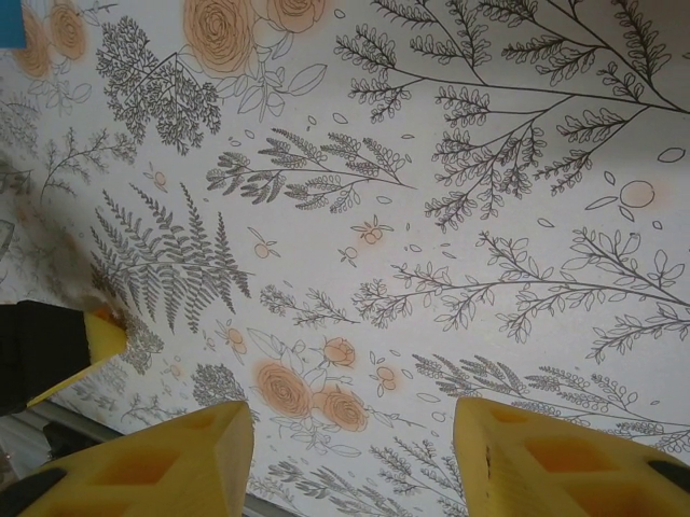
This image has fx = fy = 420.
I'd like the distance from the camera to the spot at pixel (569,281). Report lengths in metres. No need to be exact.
0.15 metres.

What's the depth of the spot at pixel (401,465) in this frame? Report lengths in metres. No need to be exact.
0.23 metres.

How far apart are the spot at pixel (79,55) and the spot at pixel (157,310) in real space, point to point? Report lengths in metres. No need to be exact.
0.16 metres.

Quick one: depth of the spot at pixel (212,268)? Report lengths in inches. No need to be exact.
9 inches.

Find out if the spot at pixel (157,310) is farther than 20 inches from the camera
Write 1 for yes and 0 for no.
0

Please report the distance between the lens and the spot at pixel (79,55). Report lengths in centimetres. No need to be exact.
23 centimetres.

